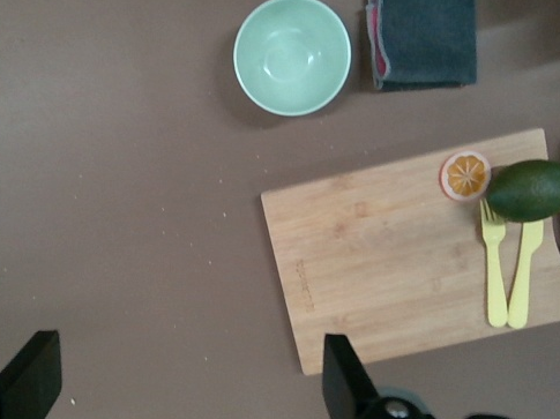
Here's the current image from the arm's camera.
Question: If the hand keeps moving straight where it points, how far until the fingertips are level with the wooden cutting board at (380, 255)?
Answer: about 0.359 meters

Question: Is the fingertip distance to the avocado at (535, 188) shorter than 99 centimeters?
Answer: yep

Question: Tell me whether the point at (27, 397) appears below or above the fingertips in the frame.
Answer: below

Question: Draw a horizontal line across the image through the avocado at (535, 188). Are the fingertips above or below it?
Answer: below

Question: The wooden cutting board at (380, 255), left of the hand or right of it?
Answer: right

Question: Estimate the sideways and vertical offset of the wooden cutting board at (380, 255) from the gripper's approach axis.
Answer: right 0.198 meters and down 0.070 meters

